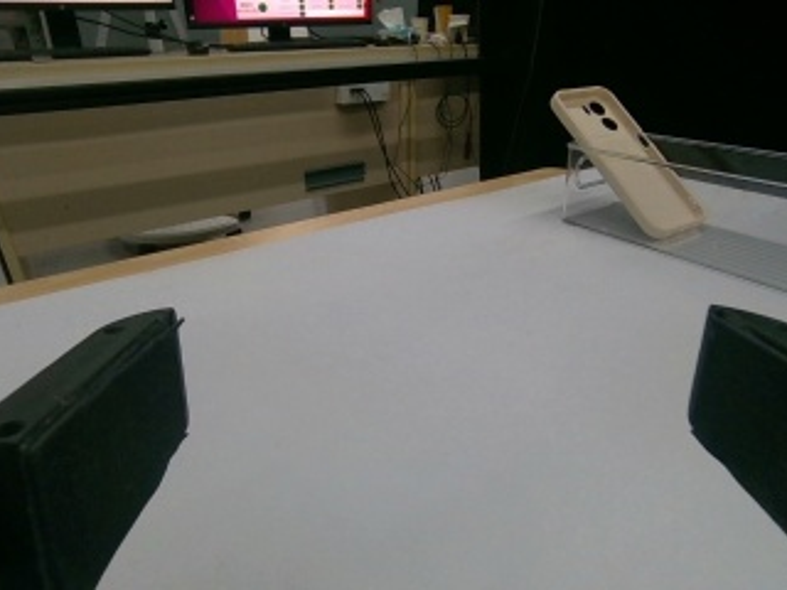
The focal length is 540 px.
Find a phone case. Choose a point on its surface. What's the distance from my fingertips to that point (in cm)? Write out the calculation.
Where the fingertips would meet: at (425, 330), depth ≈ 11.4 cm
Phone case: at (667, 210), depth ≈ 47.0 cm
Ahead = object depth − fingertip depth = 47.0 − 11.4 = 35.6 cm
Right of the fingertips ≈ 24.5 cm
Down from the fingertips ≈ -8.3 cm
Distance = √(ahead² + right² + down²) = √(35.6² + 24.5² + (-8.3)²) = 44.0 cm
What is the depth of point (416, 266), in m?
0.426
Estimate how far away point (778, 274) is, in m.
0.388
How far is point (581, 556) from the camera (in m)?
0.188
